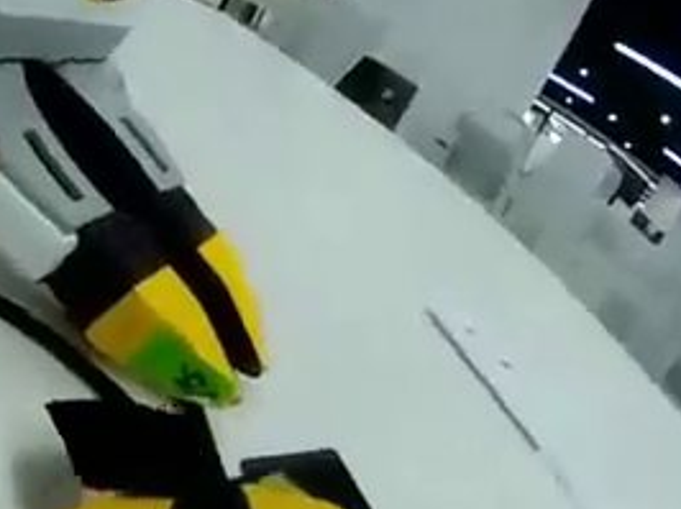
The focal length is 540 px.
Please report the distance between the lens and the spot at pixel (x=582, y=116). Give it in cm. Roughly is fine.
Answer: 594 centimeters
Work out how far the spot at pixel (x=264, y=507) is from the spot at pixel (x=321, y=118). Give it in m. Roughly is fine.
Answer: 0.76 meters
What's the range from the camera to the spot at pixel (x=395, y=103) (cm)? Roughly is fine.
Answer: 276 centimeters
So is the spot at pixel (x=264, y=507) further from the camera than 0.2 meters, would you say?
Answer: nope
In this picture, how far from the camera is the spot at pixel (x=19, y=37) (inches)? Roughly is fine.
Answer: 5 inches
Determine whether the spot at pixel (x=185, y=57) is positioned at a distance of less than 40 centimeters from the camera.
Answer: nope
